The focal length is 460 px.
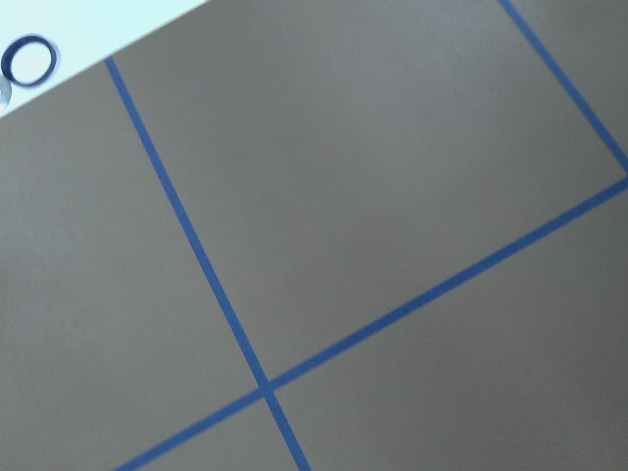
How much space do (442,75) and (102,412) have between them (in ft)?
1.584

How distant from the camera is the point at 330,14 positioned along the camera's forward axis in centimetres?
50.3

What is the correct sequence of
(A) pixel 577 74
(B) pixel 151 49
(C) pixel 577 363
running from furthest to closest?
(B) pixel 151 49 > (A) pixel 577 74 > (C) pixel 577 363

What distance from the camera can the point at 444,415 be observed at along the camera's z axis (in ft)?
1.352

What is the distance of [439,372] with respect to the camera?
420 millimetres

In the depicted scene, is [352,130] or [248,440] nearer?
[248,440]

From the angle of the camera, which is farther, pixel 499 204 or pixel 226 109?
pixel 226 109

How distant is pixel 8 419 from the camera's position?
0.451 metres

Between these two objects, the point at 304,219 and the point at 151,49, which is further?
the point at 151,49

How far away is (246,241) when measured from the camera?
1.518 ft

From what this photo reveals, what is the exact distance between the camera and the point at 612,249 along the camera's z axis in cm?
42.6

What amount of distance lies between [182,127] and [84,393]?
0.291 metres

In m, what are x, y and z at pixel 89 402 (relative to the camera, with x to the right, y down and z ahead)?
(-0.220, 0.162, 0.446)

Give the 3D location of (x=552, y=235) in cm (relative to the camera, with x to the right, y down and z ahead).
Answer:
(22.7, -0.1, 43.3)

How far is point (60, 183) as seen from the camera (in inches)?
19.55

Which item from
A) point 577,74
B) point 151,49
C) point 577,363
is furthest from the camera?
point 151,49

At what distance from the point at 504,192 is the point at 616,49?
194 millimetres

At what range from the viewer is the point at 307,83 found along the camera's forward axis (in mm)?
490

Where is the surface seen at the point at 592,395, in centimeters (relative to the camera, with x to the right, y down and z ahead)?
(24.7, 14.1, 40.3)

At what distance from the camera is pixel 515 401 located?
0.408 m

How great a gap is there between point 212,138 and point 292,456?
328mm

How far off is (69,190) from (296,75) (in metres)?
0.277

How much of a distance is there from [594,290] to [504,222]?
3.95 inches
